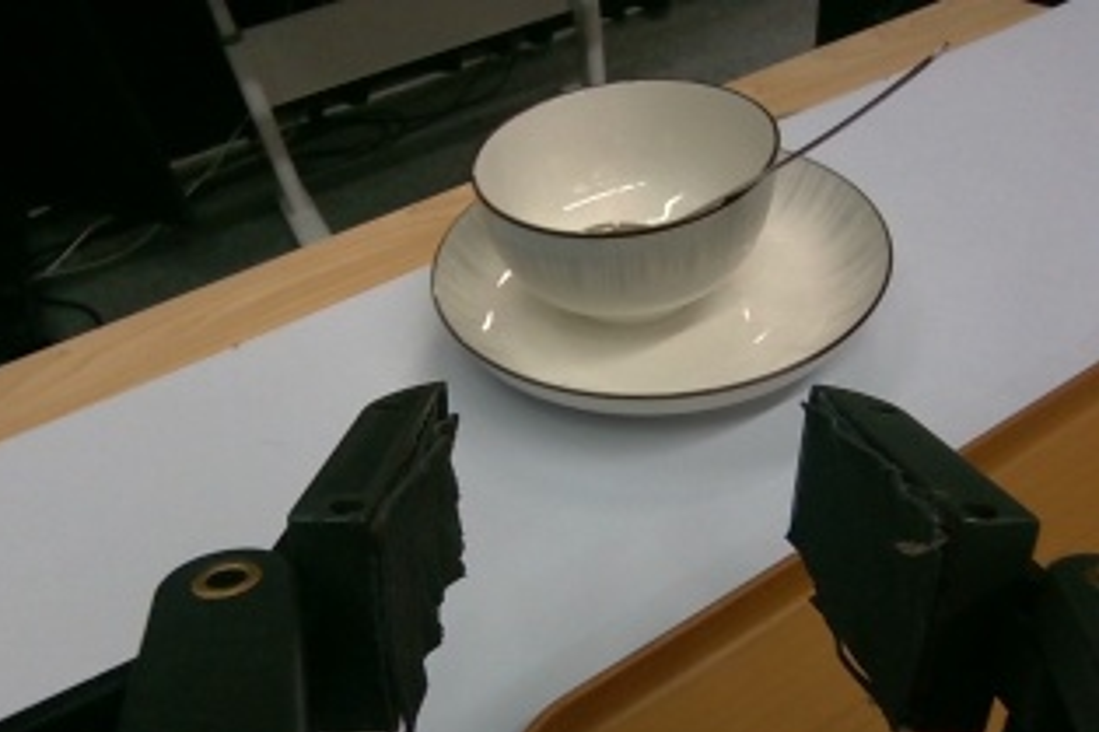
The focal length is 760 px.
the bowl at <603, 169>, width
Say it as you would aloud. eleven centimetres
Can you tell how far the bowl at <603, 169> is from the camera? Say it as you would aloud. thirty-three centimetres
